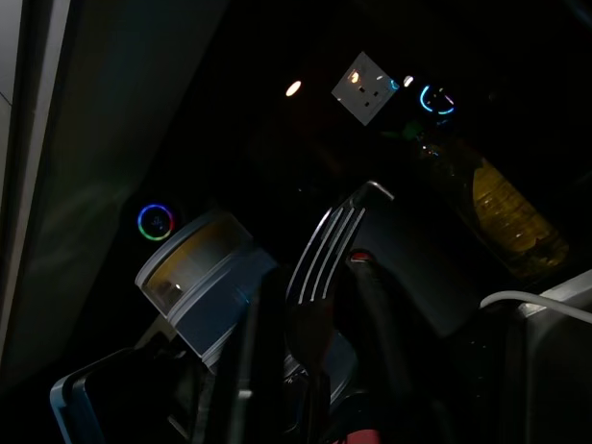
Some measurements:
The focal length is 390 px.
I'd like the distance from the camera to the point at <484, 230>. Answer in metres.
The point at <484, 230> sits about 0.526 metres away.
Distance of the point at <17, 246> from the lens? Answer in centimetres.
Depth: 65.0 centimetres.
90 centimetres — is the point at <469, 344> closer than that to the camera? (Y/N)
Y
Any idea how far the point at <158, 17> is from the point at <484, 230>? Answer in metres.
0.523 metres
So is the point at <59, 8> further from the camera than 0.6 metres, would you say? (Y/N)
N
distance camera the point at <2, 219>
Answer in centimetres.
Approximately 62.3 centimetres.
